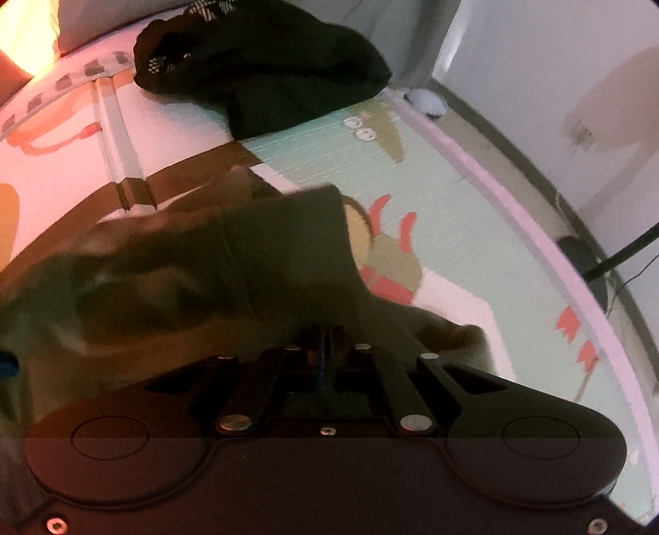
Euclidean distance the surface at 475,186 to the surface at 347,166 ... 5 in
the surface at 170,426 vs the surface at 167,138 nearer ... the surface at 170,426
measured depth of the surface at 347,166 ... 9 in
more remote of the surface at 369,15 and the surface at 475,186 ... the surface at 369,15
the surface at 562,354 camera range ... 8 in
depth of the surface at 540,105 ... 28 in
